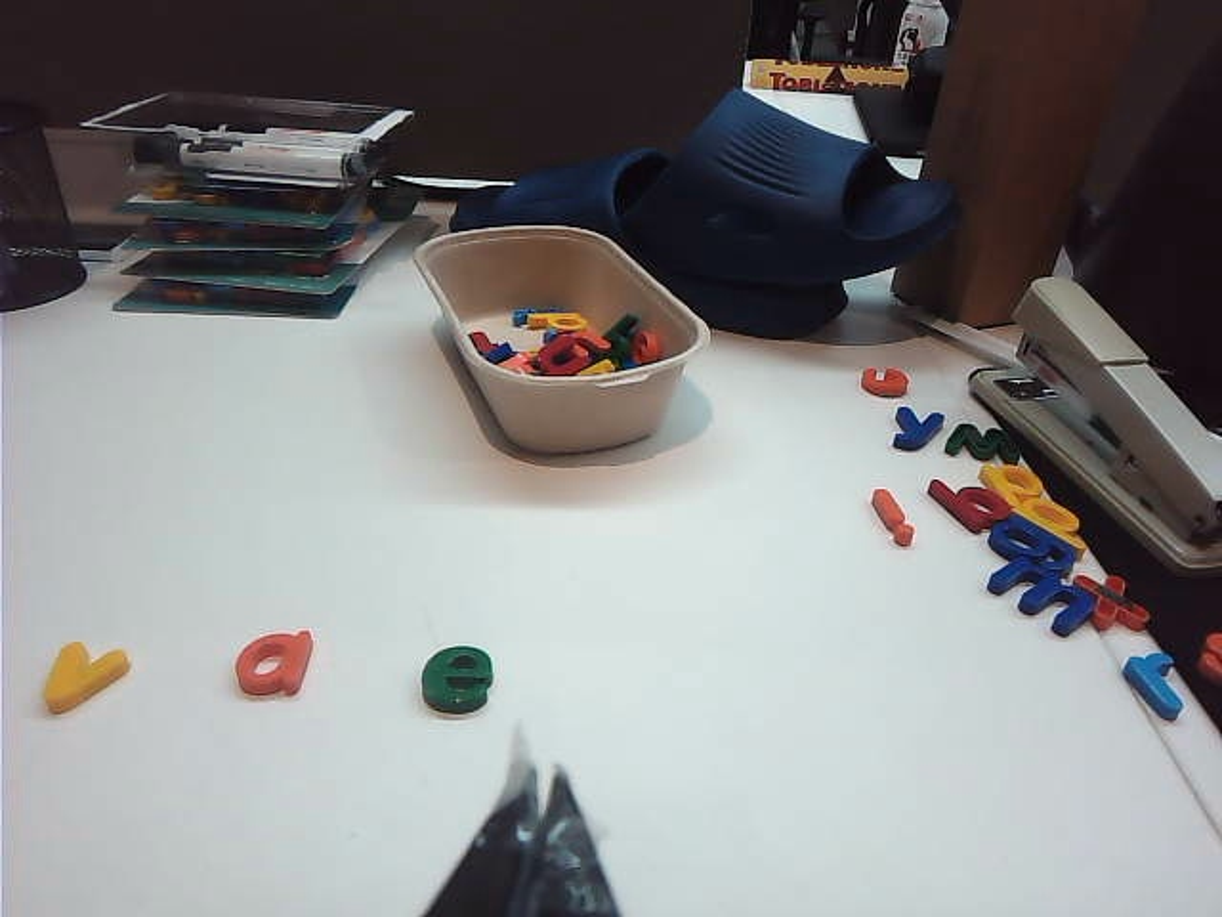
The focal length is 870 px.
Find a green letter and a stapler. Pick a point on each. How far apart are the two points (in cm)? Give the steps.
Green letter: at (461, 679), depth ~ 27.8 cm
Stapler: at (1119, 409), depth ~ 37.2 cm
Gap across the image ~ 27.9 cm
Depth gap = 37.2 - 27.8 = 9.4 cm
Distance = sqrt(gap across the image**2 + depth gap**2) = sqrt(27.9**2 + 9.4**2) = 29.4 cm
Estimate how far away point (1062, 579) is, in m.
0.338
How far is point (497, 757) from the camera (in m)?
0.259
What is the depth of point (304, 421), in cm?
41.2
